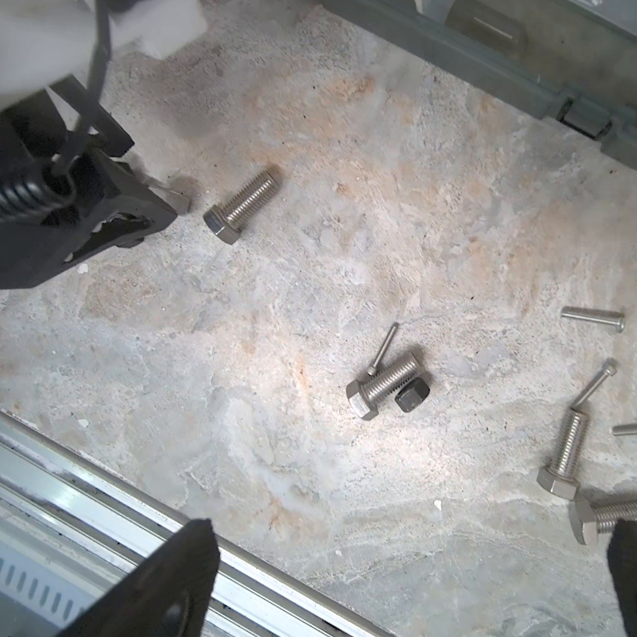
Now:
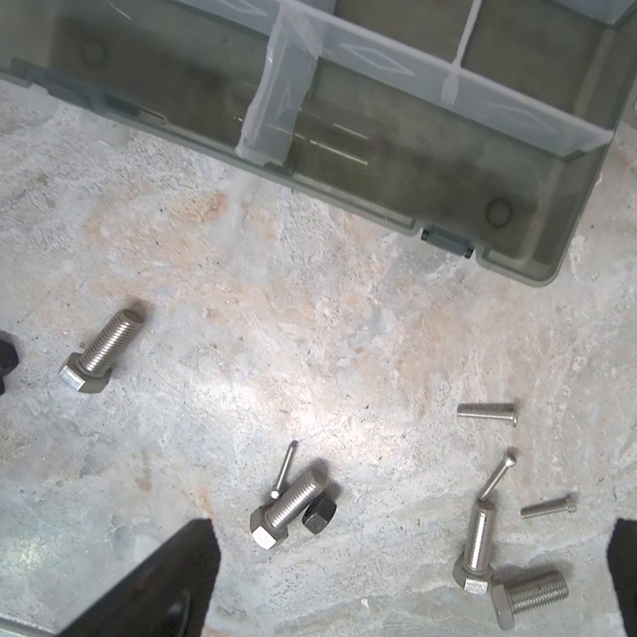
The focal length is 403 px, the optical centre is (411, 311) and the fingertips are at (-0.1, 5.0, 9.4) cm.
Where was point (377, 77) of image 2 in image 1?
out of view
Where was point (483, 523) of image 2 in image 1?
[575, 430]
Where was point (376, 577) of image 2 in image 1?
[454, 479]
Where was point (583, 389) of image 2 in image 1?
out of view
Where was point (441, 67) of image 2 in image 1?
out of view
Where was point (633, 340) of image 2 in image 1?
out of view
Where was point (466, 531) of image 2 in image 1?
[554, 441]
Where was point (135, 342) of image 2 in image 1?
[268, 207]
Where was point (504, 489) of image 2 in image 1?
[598, 402]
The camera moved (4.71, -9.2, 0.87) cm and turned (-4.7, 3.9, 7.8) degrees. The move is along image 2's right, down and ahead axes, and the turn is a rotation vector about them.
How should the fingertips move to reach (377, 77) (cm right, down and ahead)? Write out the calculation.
In image 1: out of view, so can't triangulate
Estimated depth: about 21.4 cm
Right of the camera: about -1.8 cm
Down from the camera: about -11.7 cm
Offset = (right, down, depth) - fingertips = (-1.8, -11.7, 21.4) - (-0.1, 5.0, 9.4) = (-1.7, -16.7, 12.0) cm
Between the fingers? no
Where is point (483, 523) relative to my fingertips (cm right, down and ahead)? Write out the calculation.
In image 1: (575, 430)
Lens distortion: small
Corrected for the turn = (575, 430) rotated by (4.7, -3.9, -7.8) degrees = (553, 372)
Shift in y = 372 - 523 = -151 px
Pixels from centre = 372 - 311 = 61 px
Depth = (focal length * move down - pixels from centre * move ahead) / shift = (403 * (-9.2) - 61 * 0.87) / (-151) = (-3707.6 - 53.07) / (-151) = -3760.67 / (-151) = 24.9 cm
Right of the camera: about 4.5 cm
Down from the camera: about 12.2 cm
Offset = (right, down, depth) - fingertips = (4.5, 12.2, 24.9) - (-0.1, 5.0, 9.4) = (4.6, 7.2, 15.5) cm
Between the fingers? no
